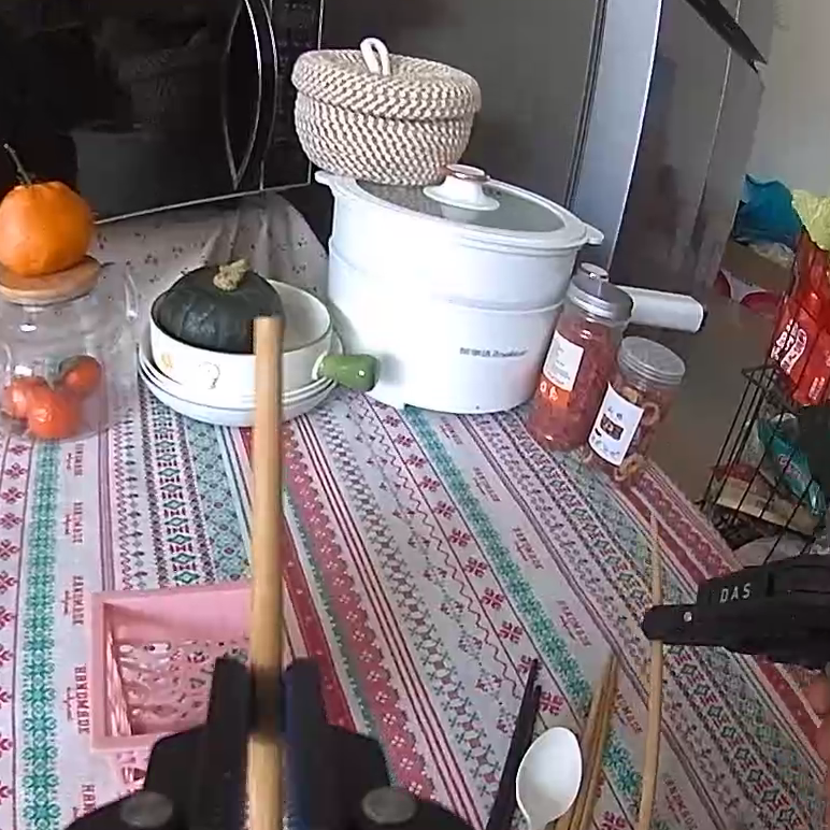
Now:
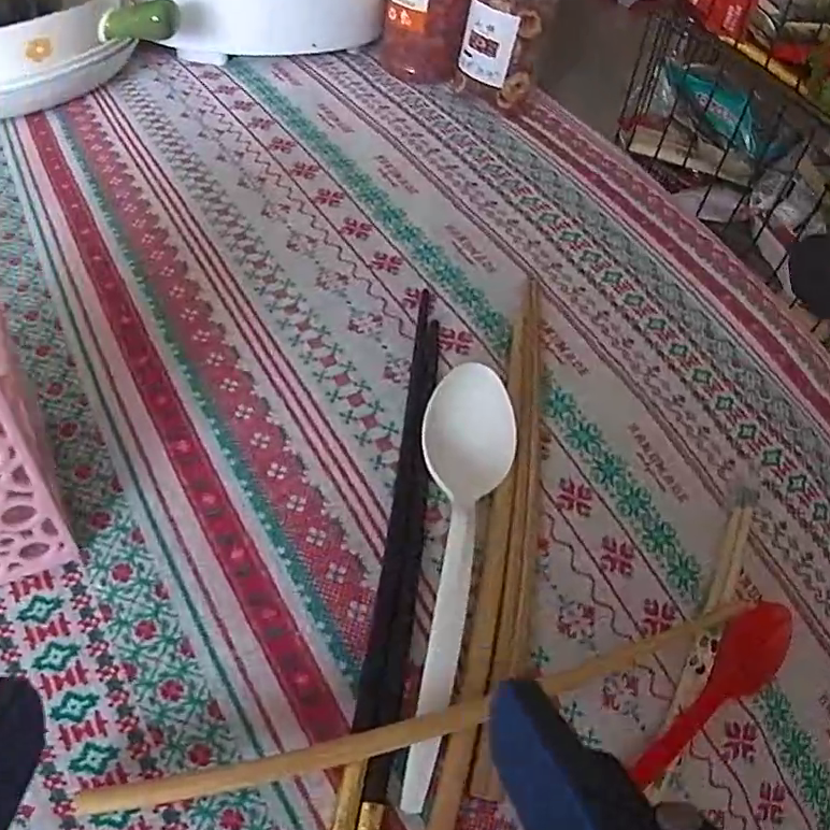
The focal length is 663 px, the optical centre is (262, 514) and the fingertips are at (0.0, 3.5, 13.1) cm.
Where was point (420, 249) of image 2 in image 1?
[537, 622]
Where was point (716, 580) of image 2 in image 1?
out of view
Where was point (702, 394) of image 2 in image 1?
[725, 747]
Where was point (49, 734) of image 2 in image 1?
out of view
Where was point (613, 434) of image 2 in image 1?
[650, 781]
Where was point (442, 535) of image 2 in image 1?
out of view
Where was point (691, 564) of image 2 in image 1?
out of view
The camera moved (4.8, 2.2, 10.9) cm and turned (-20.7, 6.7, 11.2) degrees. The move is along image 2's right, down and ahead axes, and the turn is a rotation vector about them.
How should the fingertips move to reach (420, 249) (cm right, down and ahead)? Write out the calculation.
Match in image 1: (537, 622)
Lens distortion: too large to triangulate
Depth ≈ 30.1 cm
Right of the camera ≈ 7.8 cm
Down from the camera ≈ -13.0 cm
From the fingertips = (right, down, depth) - fingertips = (7.8, -13.0, 30.1) - (0.0, 3.5, 13.1) = (7.8, -16.5, 17.0) cm
Would the fingertips close on that exact spot? no
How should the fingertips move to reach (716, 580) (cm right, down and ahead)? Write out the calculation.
Match in image 1: out of view, so can't triangulate
Depth ≈ 21.1 cm
Right of the camera ≈ 17.5 cm
Down from the camera ≈ 2.6 cm
From the fingertips = (right, down, depth) - fingertips = (17.5, 2.6, 21.1) - (0.0, 3.5, 13.1) = (17.5, -0.9, 8.0) cm
Would the fingertips close on that exact spot? no
